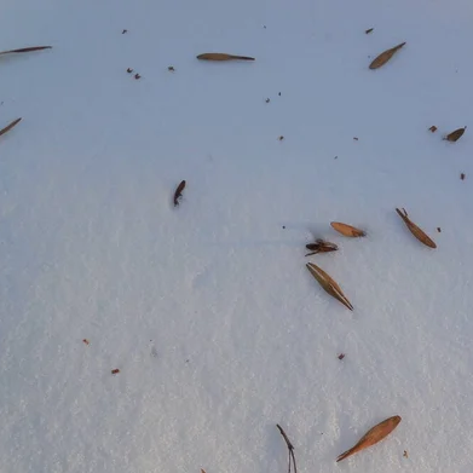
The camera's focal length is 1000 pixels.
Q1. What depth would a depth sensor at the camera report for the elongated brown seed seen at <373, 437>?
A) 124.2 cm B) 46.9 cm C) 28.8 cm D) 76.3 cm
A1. B)

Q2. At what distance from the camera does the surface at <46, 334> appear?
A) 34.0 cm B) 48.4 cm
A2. B)

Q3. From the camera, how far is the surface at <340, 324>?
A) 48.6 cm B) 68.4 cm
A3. A)

